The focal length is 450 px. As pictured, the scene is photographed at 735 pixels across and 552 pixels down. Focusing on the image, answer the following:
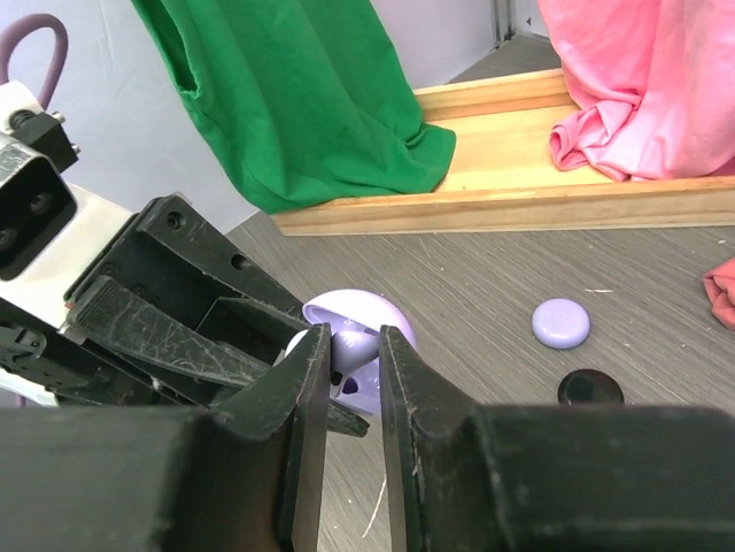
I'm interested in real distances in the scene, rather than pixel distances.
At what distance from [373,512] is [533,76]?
55.0cm

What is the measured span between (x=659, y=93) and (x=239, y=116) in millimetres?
455

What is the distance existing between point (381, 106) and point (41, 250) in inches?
20.69

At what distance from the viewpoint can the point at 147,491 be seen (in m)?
0.030

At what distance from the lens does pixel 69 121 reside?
0.531m

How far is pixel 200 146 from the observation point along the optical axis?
0.628m

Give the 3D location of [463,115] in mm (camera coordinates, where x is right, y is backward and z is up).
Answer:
(147, -648, 238)

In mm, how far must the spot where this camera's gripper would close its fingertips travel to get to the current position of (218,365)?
65

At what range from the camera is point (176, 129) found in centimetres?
59.8

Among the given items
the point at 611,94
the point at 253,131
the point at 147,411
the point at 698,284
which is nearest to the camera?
the point at 147,411

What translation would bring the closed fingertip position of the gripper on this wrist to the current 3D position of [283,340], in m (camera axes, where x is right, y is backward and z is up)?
(-0.037, -0.077, -0.012)

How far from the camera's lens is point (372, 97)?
1.995 ft

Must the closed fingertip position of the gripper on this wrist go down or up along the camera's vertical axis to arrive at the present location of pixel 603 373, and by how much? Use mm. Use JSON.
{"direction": "down", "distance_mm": 61}

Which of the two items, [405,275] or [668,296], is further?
[405,275]

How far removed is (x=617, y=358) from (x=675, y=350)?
0.046m

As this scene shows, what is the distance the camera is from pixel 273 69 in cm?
49.2

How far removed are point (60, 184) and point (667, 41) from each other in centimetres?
54.5

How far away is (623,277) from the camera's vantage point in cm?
43.3

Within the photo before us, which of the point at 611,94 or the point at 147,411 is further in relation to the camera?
the point at 611,94

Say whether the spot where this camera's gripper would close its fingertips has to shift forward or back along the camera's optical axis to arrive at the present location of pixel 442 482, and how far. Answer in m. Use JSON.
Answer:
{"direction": "back", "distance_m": 0.105}

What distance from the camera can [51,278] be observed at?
7.09 inches

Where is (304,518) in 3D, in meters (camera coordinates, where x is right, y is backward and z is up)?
(-0.009, -0.072, -0.038)

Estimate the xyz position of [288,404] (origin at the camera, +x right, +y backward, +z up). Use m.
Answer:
(-0.013, -0.081, -0.022)

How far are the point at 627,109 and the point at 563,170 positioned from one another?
106 mm

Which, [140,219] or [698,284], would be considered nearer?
[140,219]

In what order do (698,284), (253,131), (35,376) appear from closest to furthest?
1. (35,376)
2. (698,284)
3. (253,131)

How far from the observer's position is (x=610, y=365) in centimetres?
38.9
